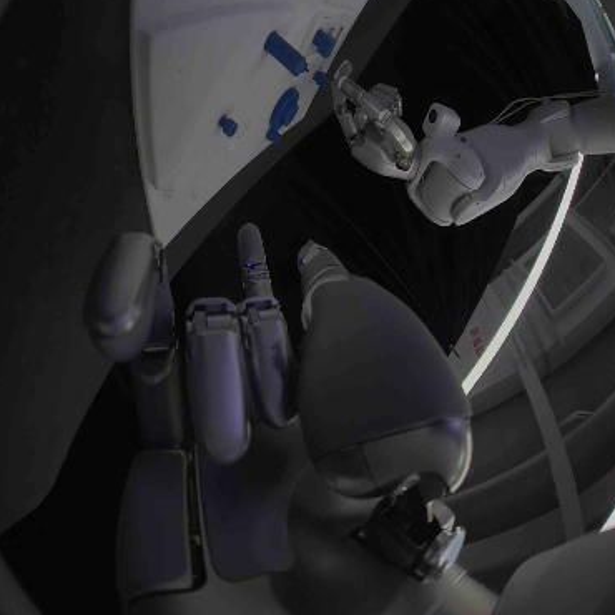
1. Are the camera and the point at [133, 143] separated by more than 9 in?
Nope
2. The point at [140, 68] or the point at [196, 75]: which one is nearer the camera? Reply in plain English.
Looking at the point at [140, 68] and the point at [196, 75], the camera sits closer to the point at [140, 68].
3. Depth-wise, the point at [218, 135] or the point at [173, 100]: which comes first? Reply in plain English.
Between the point at [218, 135] and the point at [173, 100], the lens is nearest to the point at [173, 100].
